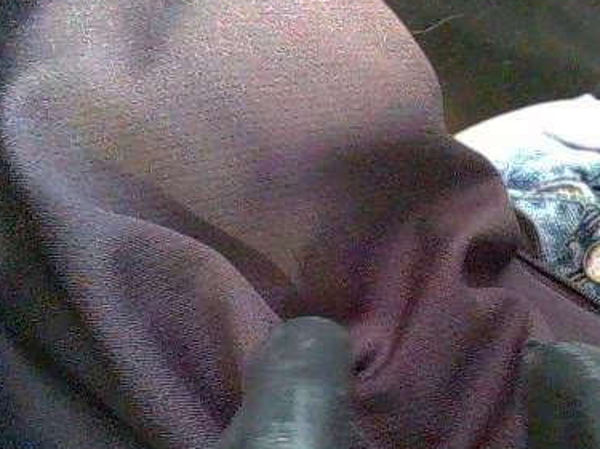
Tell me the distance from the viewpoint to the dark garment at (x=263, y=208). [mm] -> 131 mm.
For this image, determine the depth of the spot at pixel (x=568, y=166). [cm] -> 25.0 cm.
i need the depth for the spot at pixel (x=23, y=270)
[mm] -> 121 mm.
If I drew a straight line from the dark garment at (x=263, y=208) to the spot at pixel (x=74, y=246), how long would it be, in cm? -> 3.5 cm.
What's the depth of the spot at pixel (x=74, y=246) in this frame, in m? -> 0.115 m.
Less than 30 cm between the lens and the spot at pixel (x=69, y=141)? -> Yep.
